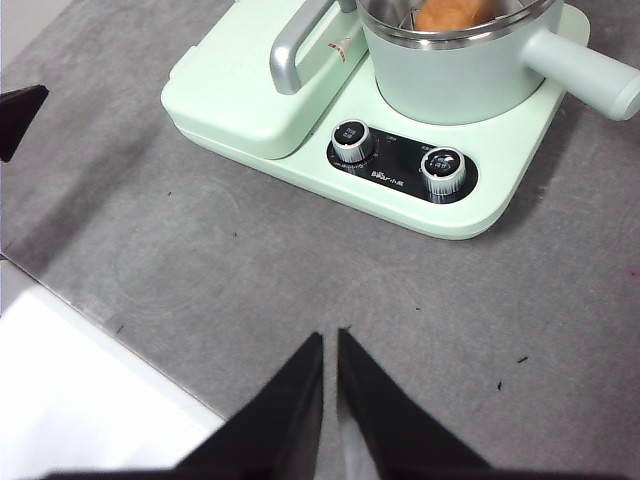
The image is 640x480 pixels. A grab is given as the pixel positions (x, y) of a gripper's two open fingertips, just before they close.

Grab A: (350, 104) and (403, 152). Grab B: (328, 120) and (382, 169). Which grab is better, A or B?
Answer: B

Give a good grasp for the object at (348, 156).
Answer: [[326, 134], [383, 154]]

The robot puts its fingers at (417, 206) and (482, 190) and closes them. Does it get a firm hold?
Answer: No

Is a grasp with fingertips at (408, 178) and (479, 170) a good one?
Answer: Yes

